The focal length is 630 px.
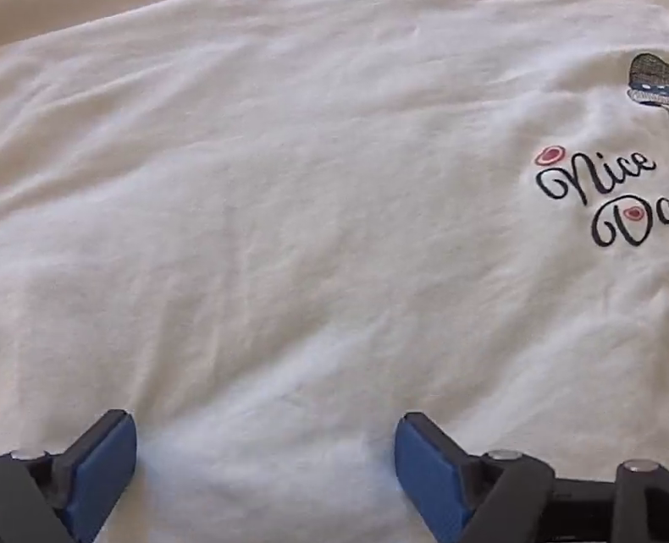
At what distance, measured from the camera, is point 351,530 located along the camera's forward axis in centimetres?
14.6

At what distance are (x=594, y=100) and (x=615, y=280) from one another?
0.348ft

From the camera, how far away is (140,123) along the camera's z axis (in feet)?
0.738

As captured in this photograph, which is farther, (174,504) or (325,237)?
(325,237)

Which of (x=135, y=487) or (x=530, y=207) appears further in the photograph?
(x=530, y=207)

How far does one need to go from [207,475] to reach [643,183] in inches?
7.69

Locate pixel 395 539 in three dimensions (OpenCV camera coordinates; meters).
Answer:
(0.016, 0.066, 0.145)

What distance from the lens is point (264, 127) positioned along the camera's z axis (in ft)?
0.756

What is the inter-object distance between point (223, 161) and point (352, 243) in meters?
0.056

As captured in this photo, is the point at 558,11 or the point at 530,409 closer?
the point at 530,409

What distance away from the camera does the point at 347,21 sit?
288 millimetres

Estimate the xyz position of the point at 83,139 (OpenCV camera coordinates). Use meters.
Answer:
(-0.092, -0.049, 0.216)

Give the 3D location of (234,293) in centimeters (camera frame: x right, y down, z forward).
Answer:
(-2.9, 0.6, 18.4)

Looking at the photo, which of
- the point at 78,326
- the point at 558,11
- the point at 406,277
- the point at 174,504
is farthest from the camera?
the point at 558,11

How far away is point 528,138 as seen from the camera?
0.241 meters

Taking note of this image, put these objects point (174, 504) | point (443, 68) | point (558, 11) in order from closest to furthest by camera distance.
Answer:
point (174, 504) → point (443, 68) → point (558, 11)

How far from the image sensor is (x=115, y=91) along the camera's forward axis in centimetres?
23.3

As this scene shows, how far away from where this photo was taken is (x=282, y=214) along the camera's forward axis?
0.205 meters

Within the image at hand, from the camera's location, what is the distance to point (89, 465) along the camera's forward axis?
0.354 feet

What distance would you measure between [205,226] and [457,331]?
8.5 centimetres

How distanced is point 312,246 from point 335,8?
15.7cm

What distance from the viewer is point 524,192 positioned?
222 mm

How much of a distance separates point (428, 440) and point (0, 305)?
0.126 m
